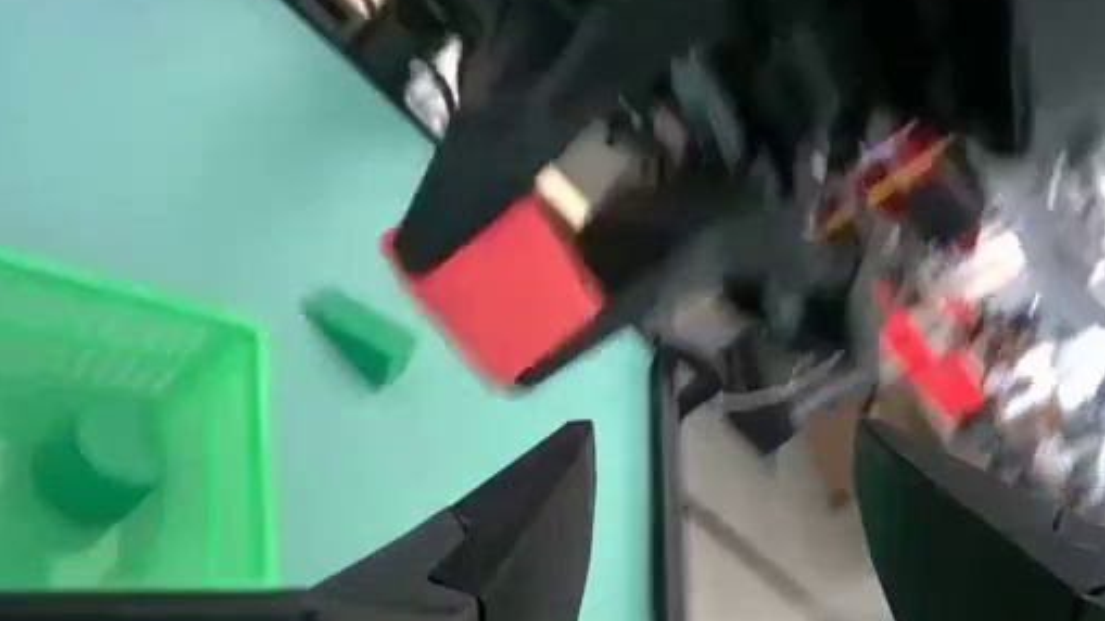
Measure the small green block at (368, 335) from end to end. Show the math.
Real size ~ 6.4 cm
Edges: (326, 289), (401, 371)
Size in the image = sqrt((401 - 326)**2 + (371 - 289)**2) = 111 px
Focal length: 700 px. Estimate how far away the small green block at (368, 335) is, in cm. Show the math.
Distance = focal length * real size / size in the image = 700 * 6.4 / 111 = 40.4 cm
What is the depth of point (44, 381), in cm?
24.7
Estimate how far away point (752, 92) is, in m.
0.169
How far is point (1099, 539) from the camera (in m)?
0.066
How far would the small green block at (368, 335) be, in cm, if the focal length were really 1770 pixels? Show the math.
Distance = focal length * real size / size in the image = 1770 * 6.4 / 111 = 102.1 cm
